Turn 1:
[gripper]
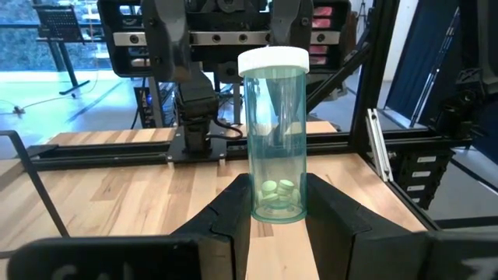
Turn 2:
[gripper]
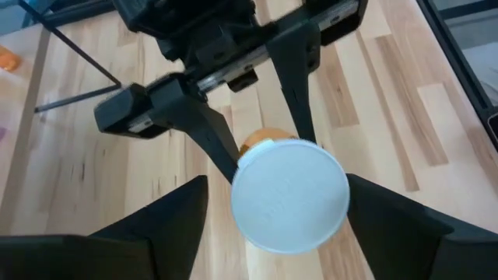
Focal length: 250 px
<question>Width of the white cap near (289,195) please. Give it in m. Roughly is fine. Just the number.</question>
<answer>0.04</answer>
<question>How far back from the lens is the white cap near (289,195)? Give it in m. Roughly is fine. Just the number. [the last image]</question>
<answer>0.09</answer>
